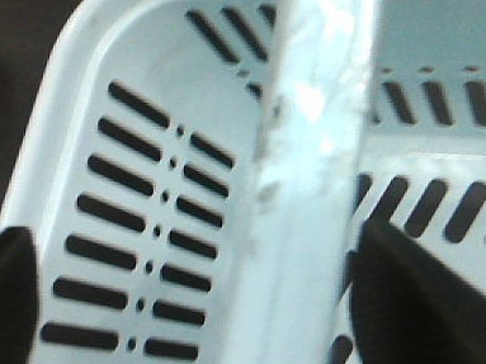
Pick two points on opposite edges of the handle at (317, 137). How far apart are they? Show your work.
Actual size ≈ 1.5 cm
Opposite edges: (260, 128), (359, 145)
Apparent size = √((359 - 260)² + (145 - 128)²) = 100 px
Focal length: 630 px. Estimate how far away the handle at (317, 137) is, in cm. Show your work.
Depth = focal length · actual size / apparent size = 630 · 1.5 / 100 = 9.4 cm
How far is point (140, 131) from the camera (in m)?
0.265
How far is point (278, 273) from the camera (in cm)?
9.0
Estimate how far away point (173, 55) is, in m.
0.262
